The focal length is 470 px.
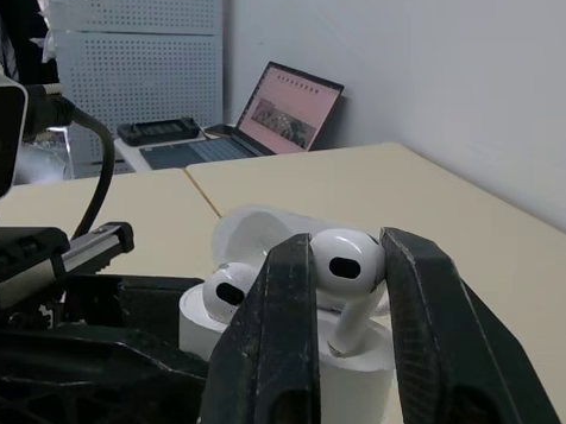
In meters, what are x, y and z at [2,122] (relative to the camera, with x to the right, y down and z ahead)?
(-0.076, -0.024, 0.129)

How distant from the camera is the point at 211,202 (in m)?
0.592

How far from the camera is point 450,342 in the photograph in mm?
63

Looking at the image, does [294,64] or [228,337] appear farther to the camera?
[294,64]

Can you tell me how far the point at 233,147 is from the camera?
106.0 centimetres

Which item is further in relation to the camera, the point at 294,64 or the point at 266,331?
the point at 294,64

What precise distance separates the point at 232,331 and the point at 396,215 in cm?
54.7

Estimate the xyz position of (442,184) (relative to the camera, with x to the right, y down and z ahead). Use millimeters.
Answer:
(244, -42, 697)

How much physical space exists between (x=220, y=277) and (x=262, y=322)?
50 millimetres

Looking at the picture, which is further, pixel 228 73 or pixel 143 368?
pixel 228 73

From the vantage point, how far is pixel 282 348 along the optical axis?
64 millimetres

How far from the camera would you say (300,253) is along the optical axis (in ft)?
0.278

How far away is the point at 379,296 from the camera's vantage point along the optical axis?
95 mm

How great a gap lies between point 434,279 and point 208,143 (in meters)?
1.043

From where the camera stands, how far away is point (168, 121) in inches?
45.30

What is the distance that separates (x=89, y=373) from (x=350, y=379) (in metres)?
0.055

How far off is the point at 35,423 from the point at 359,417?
0.073m

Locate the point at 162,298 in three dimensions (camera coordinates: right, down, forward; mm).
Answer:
(-37, 27, 145)

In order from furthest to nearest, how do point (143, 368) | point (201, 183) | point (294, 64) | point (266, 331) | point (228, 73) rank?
point (228, 73) > point (294, 64) > point (201, 183) > point (143, 368) > point (266, 331)

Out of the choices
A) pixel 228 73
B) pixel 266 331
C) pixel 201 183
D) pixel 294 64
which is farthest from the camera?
pixel 228 73

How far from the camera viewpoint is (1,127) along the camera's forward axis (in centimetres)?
12.9

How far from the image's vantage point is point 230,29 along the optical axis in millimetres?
1276

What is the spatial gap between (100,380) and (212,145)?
99.7 centimetres
